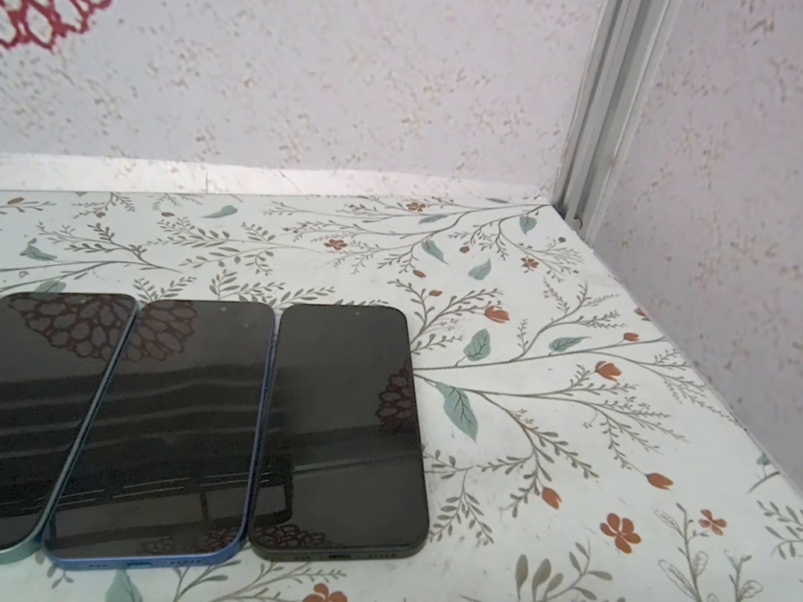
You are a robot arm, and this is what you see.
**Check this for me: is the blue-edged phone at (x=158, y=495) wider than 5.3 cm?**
yes

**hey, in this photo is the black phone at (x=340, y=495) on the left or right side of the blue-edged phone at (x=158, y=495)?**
right

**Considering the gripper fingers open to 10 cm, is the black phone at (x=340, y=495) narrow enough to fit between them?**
yes

